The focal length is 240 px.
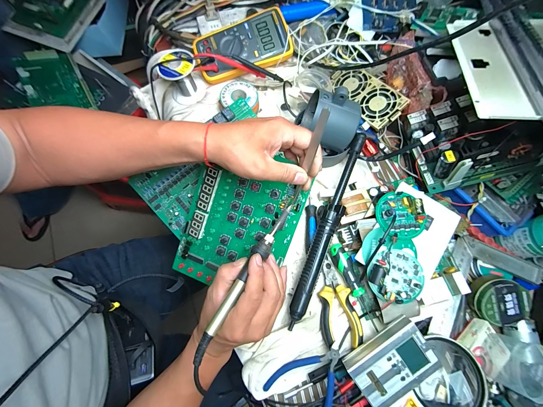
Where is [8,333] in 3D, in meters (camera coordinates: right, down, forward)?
(-0.248, 0.122, 0.222)

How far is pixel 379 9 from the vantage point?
43.5 cm

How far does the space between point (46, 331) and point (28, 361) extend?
3.6 centimetres

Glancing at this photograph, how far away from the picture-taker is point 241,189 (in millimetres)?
339

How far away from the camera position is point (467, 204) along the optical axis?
0.36 m

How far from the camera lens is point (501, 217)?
346mm

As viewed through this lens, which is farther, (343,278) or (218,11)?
(218,11)

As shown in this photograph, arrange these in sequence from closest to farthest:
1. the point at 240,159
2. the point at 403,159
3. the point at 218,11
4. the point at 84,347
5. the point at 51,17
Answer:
the point at 240,159, the point at 84,347, the point at 403,159, the point at 218,11, the point at 51,17

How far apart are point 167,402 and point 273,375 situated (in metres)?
0.13

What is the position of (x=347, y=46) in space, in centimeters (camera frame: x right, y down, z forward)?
(13.8, -28.7, 43.1)

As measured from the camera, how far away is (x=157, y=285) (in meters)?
0.49

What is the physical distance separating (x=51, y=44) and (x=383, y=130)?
2.755 feet

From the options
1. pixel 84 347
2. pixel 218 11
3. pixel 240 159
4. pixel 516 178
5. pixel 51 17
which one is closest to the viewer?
pixel 240 159

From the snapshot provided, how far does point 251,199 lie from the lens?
1.110ft

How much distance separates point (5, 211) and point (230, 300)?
131.2cm

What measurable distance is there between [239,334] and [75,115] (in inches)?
11.87

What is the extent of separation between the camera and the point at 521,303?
0.33m

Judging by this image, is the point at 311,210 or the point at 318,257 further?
the point at 311,210

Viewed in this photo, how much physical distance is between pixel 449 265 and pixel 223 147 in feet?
1.20

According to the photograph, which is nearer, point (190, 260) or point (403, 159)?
point (190, 260)

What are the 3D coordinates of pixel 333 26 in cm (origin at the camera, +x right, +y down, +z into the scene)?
(12.6, -36.1, 48.1)

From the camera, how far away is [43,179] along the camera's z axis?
275 millimetres

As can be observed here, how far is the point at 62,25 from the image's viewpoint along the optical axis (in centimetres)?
61.0
